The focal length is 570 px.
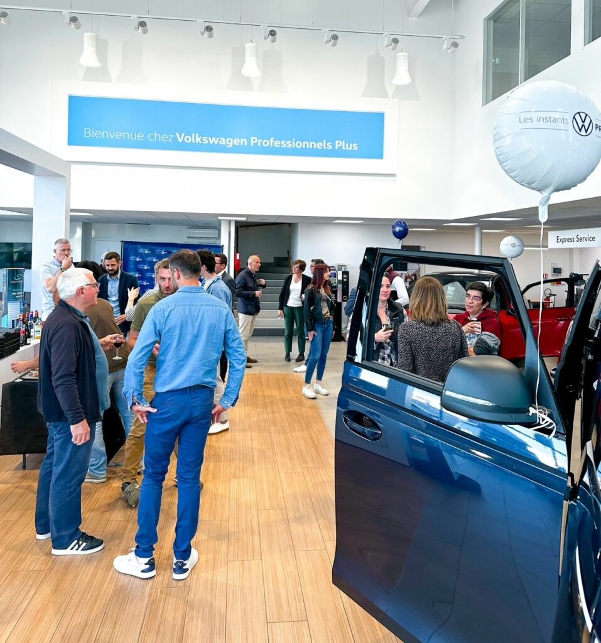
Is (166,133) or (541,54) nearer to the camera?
(541,54)

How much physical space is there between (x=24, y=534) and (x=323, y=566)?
156cm

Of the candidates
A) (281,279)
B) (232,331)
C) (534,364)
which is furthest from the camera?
(281,279)

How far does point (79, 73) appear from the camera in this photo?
9.51 m

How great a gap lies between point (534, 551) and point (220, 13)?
1056 cm

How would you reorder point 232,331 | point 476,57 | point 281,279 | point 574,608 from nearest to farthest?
point 574,608 → point 232,331 → point 476,57 → point 281,279

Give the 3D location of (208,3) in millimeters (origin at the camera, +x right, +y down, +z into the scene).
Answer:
(-1579, -5442, 9812)

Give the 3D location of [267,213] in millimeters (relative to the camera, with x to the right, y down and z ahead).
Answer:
(-575, -1872, 9914)

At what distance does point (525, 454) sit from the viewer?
127 centimetres

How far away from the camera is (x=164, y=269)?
350cm

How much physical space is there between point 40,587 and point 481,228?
10.7m

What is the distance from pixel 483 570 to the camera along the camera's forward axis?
131cm

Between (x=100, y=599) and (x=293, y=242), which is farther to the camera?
(x=293, y=242)

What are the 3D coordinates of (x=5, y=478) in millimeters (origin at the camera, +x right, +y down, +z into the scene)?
(-1916, 1019, 3730)

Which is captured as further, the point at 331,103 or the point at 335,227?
the point at 335,227

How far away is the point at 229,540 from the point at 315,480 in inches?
38.6

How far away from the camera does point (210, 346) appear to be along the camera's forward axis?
8.23 ft

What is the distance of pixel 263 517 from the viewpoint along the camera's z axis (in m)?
3.25

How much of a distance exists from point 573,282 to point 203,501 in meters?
5.40

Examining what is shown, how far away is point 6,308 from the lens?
4.69 m

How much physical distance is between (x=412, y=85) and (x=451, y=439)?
9.75 metres

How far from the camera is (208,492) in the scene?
3.60 metres

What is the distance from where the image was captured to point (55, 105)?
9.30 m
